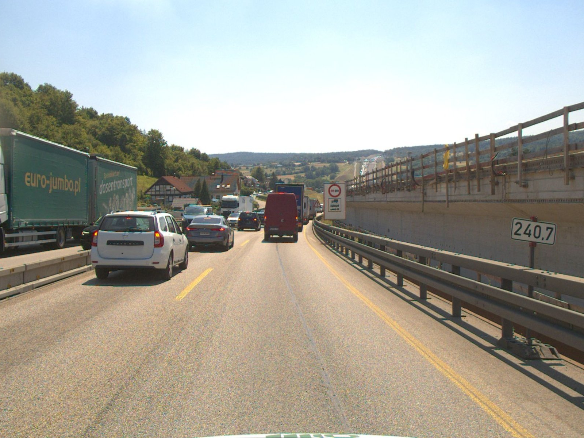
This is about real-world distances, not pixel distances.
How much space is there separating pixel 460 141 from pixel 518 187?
5.25 metres

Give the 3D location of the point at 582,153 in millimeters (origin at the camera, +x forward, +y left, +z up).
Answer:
(14576, -7124, 1536)

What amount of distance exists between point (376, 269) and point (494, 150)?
6.29 metres

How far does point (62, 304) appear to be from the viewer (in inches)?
387

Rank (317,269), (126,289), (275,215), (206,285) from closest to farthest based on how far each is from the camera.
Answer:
1. (126,289)
2. (206,285)
3. (317,269)
4. (275,215)

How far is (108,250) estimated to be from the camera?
478 inches

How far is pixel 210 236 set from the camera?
23.2m

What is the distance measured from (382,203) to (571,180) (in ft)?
89.0

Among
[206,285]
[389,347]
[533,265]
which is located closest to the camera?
[389,347]

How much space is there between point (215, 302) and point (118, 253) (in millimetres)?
3073

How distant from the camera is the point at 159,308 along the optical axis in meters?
9.47

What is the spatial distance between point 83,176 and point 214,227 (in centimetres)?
719

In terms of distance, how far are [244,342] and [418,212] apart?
28.6 m

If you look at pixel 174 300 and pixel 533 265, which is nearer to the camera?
pixel 174 300

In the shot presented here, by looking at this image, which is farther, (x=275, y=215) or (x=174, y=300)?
(x=275, y=215)

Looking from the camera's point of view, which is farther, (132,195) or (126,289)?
(132,195)

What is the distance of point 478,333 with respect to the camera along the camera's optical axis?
7929 millimetres

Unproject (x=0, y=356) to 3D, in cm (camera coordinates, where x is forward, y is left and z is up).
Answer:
(621, 310, -140)

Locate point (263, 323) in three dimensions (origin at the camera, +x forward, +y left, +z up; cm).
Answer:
(838, 41, -142)

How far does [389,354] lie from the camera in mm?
6641

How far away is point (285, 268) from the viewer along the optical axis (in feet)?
55.5

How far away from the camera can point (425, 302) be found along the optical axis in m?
10.8

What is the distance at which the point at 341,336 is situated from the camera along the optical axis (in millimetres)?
7510
